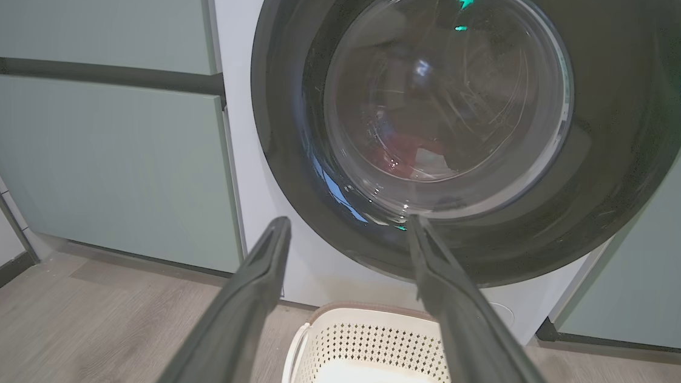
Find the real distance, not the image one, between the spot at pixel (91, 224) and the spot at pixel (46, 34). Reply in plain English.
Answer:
Around 0.41 m.
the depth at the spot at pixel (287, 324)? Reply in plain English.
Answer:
Roughly 0.66 m.
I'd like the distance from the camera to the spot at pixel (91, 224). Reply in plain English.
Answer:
0.69 m from the camera.
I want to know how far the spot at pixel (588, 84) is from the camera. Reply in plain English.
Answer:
It's roughly 0.32 m from the lens.
